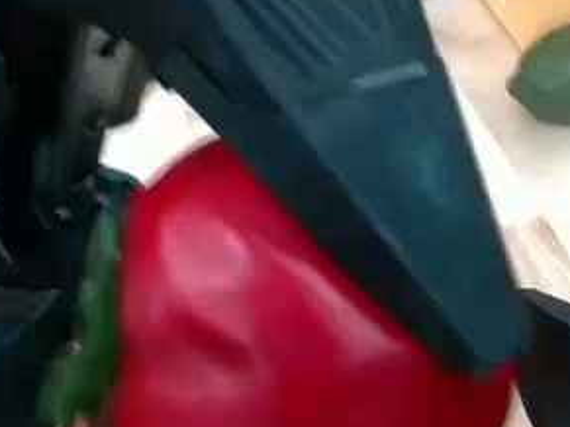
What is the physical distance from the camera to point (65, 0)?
7.7 centimetres

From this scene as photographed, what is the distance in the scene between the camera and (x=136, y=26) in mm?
77

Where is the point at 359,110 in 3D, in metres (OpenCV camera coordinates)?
(0.008, -0.012, 0.075)

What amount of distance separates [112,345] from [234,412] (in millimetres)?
18

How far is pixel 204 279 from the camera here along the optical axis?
0.238 feet

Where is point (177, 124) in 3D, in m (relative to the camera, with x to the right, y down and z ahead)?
(-0.094, -0.077, 0.541)

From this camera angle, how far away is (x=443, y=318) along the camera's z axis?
7.2 centimetres

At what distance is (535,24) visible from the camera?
0.397m

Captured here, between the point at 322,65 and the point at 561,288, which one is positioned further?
the point at 561,288

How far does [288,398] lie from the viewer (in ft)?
0.232

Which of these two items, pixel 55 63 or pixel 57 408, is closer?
pixel 57 408

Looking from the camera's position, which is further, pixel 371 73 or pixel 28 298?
pixel 28 298

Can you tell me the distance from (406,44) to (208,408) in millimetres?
51

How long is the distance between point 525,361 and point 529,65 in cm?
32.8

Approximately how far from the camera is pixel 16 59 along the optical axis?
11.3 centimetres

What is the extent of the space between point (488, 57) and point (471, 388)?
1.381ft

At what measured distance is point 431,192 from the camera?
0.077 metres

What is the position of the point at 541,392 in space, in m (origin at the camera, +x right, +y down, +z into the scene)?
(0.038, 0.027, 0.099)

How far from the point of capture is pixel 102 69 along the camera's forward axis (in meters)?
0.123

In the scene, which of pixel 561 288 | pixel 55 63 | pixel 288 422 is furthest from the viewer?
pixel 561 288

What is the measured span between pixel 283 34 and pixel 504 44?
426mm

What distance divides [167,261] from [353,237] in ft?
0.071

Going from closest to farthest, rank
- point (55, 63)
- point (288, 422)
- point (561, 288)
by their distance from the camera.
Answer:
point (288, 422), point (55, 63), point (561, 288)
